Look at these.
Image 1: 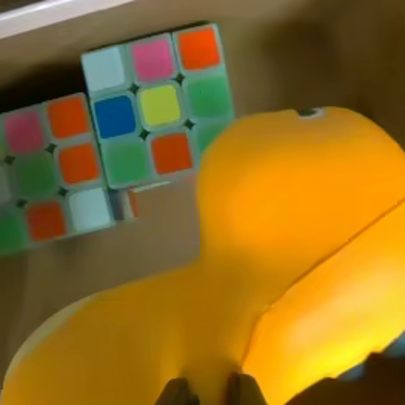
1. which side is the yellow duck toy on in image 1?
right
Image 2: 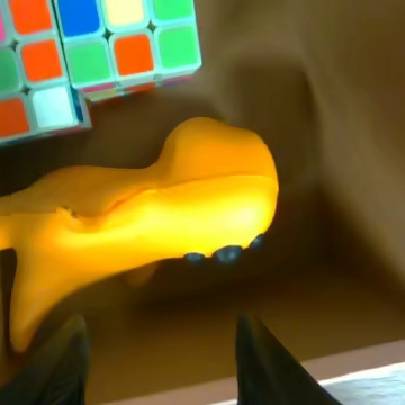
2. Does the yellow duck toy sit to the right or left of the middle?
left
